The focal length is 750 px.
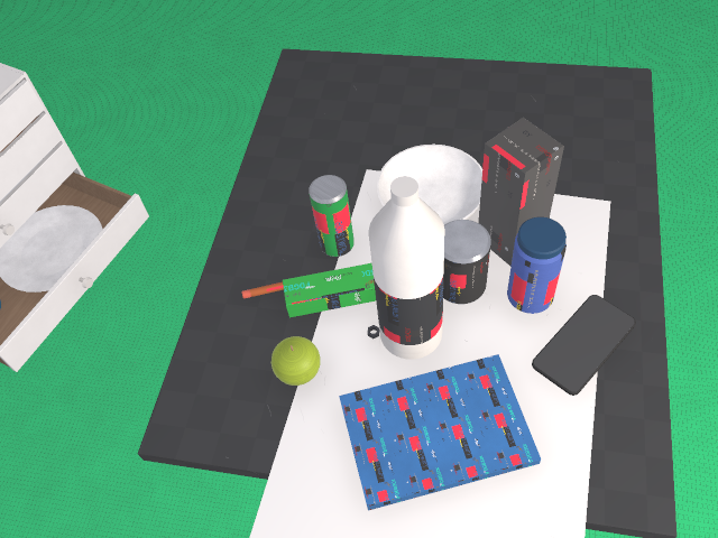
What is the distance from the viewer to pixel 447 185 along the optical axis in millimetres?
1195

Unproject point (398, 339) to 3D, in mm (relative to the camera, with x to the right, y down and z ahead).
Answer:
(53, 93, 988)

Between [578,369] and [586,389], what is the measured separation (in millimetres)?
28

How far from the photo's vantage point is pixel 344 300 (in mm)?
1071

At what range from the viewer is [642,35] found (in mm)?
2284

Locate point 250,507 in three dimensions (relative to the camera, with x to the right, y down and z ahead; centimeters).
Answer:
(-22.5, 49.6, 155.2)

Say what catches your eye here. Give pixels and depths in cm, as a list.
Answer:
- bowl [436,179]: 120.3 cm
- box [517,183]: 95.9 cm
- jar [536,265]: 95.1 cm
- bottle [408,271]: 85.3 cm

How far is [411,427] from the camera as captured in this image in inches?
37.56

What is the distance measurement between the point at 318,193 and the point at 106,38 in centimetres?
177.9

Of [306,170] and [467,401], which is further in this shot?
[306,170]

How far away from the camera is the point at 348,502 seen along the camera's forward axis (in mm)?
922

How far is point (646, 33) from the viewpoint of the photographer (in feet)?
7.506

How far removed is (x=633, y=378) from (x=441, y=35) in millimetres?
1636

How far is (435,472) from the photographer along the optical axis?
0.918 metres

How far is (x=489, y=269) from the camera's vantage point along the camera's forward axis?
1.102 meters

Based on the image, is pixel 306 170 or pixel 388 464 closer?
pixel 388 464

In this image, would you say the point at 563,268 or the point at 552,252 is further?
the point at 563,268

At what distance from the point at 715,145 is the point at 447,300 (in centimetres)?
130.7
